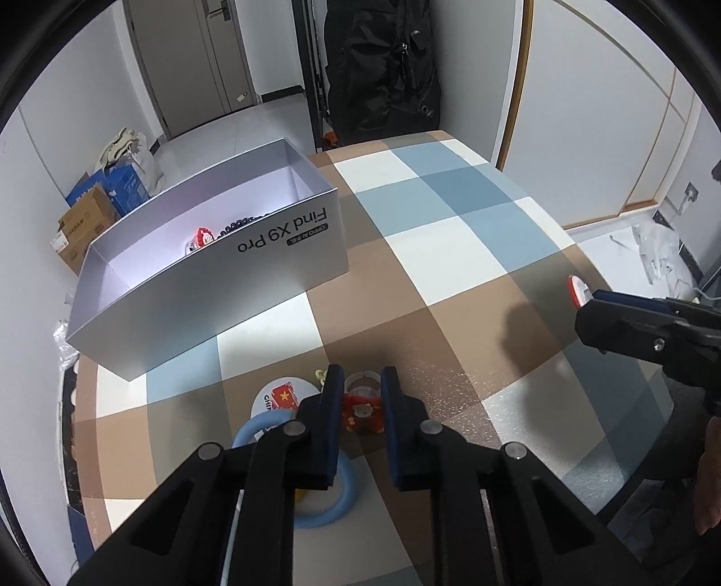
For my depth test, please say which of the red charm at 203,237 and the surface at 463,409 is the farther object. Answer: The red charm at 203,237
For this image, determine the depth of the white flag badge at 277,397. Answer: 130 mm
What depth does the camera see the silver open box at 271,262 at? Answer: 139 mm
How far is the surface at 535,240 from me, looking through this camera? Answer: 180 mm
Report the depth value at the surface at 510,197. Answer: 209 mm
Please tell me the depth of the surface at 206,438 as seen from the camera. Answer: 123 mm
What's the camera depth reading for the surface at 384,99? Answer: 359 mm
